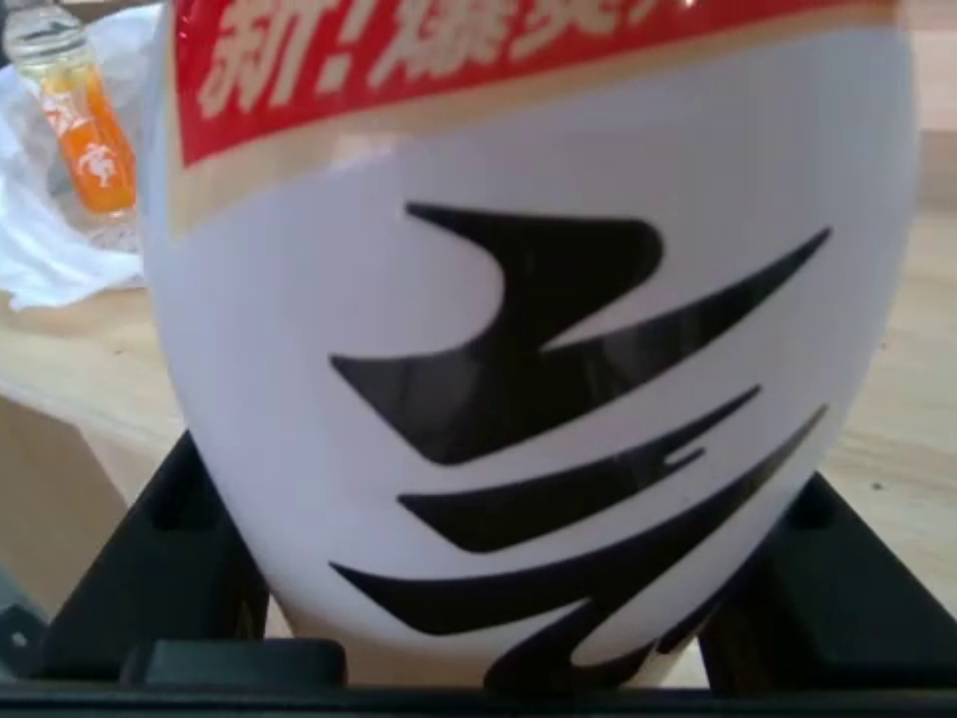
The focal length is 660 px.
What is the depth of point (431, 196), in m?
0.048
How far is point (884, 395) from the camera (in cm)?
33.0
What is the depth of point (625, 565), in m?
0.064
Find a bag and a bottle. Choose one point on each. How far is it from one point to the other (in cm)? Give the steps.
Bag: pixel (52, 262), depth ≈ 53.6 cm
Bottle: pixel (44, 38), depth ≈ 54.6 cm
Gap in the image plane ≈ 19.0 cm
Depth gap = 54.6 - 53.6 = 1.0 cm
Total distance = √(gap in the image plane² + depth gap²) = √(19.0² + 1.0²) = 19.0 cm
